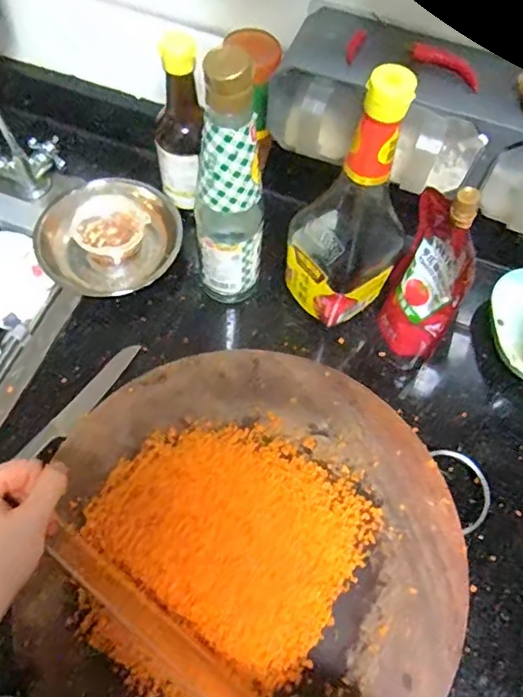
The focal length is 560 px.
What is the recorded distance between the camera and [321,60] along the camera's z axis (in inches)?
17.38

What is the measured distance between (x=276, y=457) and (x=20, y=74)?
0.480 metres

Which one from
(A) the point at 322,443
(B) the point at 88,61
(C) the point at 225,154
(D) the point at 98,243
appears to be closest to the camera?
(C) the point at 225,154

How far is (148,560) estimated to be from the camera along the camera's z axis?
1.371ft

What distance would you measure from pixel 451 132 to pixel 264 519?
33.2 cm

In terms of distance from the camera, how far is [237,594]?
410 millimetres

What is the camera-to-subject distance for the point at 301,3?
0.468 m

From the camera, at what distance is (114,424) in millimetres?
476

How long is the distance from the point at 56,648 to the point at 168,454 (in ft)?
0.512

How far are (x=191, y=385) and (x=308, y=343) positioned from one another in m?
0.138

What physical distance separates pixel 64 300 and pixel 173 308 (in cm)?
11.5

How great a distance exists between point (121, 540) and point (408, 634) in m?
0.226

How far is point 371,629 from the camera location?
0.414m

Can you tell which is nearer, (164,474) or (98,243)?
(164,474)

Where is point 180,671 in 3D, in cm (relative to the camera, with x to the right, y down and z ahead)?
(-5.7, 22.7, 39.2)

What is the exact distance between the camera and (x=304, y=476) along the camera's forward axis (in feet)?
1.503

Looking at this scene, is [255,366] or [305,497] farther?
[255,366]

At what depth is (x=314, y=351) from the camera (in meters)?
0.567

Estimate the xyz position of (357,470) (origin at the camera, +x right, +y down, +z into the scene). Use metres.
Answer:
(0.080, 0.102, 0.465)

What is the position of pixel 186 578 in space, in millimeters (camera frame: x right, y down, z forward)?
(-56, 171, 414)

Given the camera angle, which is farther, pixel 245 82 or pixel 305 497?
pixel 305 497

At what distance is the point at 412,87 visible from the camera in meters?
0.361

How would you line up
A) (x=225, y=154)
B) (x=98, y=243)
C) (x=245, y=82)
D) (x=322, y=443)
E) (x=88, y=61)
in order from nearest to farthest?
(x=245, y=82)
(x=225, y=154)
(x=322, y=443)
(x=98, y=243)
(x=88, y=61)
